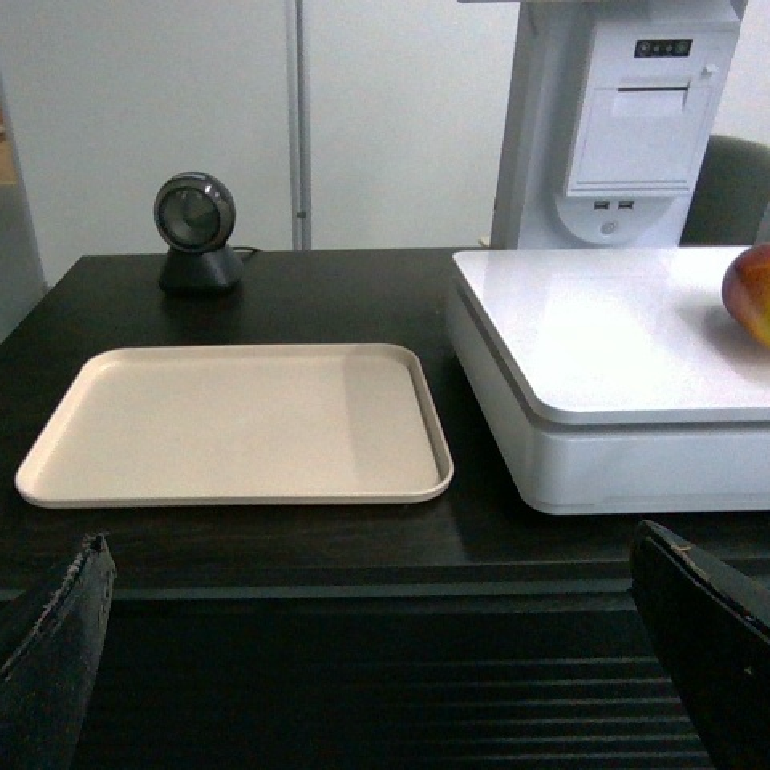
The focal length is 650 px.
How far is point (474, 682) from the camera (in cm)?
41.1
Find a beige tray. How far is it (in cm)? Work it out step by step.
Pixel: (254, 424)
Edge pixels: (44, 428), (439, 422)
Apparent span = √((439 − 44)² + (428 − 422)²) = 395 px
True span ≈ 30.4 cm
Distance from the camera = focal length × true span / apparent span = 650 × 30.4 / 395 = 50.0 cm
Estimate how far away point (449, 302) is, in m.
0.60
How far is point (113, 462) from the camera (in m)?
0.47
